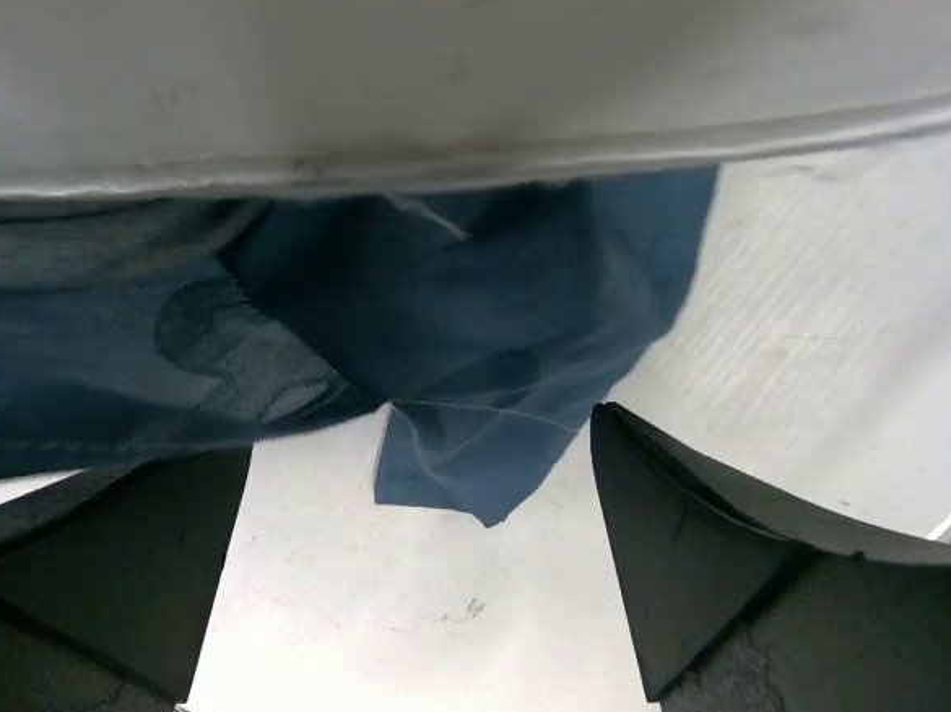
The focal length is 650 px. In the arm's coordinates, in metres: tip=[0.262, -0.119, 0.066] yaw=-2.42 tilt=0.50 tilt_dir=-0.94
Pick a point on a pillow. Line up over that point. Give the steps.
Pillow: pixel (415, 57)
Spot straight below the gripper: (421, 362)
Gap right in the picture ≈ -0.001 m
Gap up in the picture ≈ 0.078 m
Picture right, in the arm's axes = (cos(yaw), sin(yaw)) = (cos(-2.42), sin(-2.42)) = (-0.751, -0.661)
Picture up, in the arm's axes = (-sin(yaw), cos(yaw)) = (0.661, -0.751)
Move = gap right * picture right + gap up * picture up = -0.001 * (-0.751, -0.661) + 0.078 * (0.661, -0.751) = (0.052, -0.058) m
Goal = tip + move = (0.262, -0.119) + (0.052, -0.058) = (0.314, -0.177) m
Distance to move = sqrt(0.052^2 + (-0.058)^2) = 0.078 m
Lined up before moving (within 0.02 m)? 0.078 >= 0.02, so no
